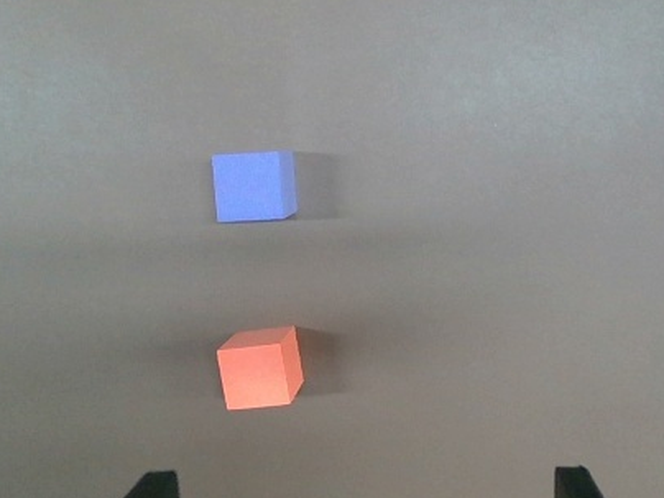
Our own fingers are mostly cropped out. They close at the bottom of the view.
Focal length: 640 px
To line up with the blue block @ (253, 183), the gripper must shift left.
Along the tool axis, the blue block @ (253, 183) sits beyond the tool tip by 0.410 metres.
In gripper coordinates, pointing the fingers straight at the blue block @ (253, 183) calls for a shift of 0.123 metres to the left and 0.070 metres up.
